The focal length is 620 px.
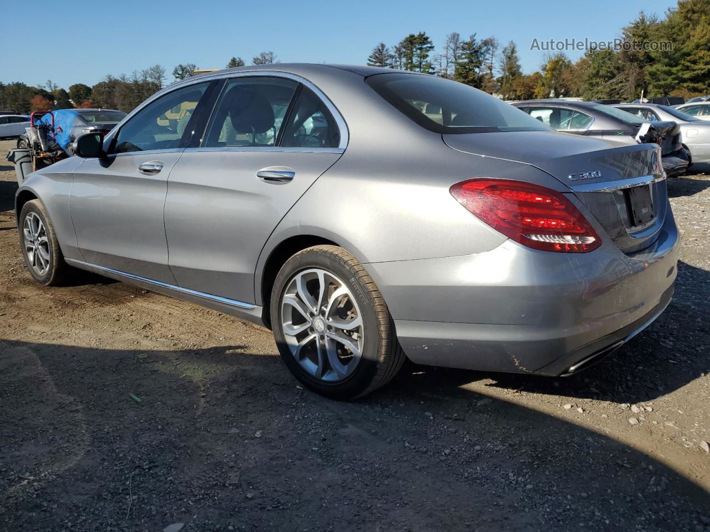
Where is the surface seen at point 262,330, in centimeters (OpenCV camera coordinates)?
(-62, 44, 417)

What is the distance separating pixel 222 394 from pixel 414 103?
5.83 ft

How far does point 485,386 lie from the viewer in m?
3.29

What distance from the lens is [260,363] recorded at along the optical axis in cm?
359

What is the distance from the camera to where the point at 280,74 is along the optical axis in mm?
3477

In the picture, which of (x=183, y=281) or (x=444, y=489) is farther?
(x=183, y=281)

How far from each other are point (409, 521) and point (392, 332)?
2.84 feet

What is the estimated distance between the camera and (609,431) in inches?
111

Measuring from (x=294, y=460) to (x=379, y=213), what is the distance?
1112 millimetres

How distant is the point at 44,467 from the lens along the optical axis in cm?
252

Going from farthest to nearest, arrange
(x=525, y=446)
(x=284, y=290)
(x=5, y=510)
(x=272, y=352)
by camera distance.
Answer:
(x=272, y=352)
(x=284, y=290)
(x=525, y=446)
(x=5, y=510)

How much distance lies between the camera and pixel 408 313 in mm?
2707

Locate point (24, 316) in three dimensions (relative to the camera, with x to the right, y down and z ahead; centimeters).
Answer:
(-238, 37, 446)

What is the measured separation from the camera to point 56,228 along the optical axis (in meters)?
4.77

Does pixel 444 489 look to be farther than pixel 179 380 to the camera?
No

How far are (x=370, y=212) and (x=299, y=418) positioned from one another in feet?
3.42

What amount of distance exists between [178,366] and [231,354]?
0.31 meters

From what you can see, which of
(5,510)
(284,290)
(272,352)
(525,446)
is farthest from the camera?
(272,352)

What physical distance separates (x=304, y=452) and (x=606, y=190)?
67.0 inches

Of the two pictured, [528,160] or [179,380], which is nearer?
[528,160]

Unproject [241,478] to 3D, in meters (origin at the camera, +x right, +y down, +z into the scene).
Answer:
(-0.45, 0.85, 2.47)

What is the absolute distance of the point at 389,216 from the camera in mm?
2678

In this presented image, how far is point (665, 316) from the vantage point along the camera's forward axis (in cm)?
428
